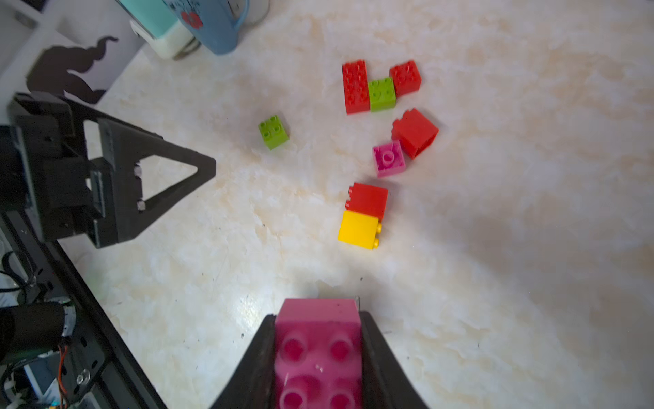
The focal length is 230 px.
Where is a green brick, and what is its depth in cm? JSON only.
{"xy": [380, 88], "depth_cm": 29.6}
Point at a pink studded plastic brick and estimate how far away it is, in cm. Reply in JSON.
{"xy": [318, 365], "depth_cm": 7.6}
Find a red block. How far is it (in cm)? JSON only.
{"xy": [414, 131], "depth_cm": 26.1}
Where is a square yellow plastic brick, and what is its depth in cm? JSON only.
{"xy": [359, 226], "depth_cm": 24.9}
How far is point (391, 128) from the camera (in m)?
0.301
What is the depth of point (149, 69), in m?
0.431
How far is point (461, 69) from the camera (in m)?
0.300
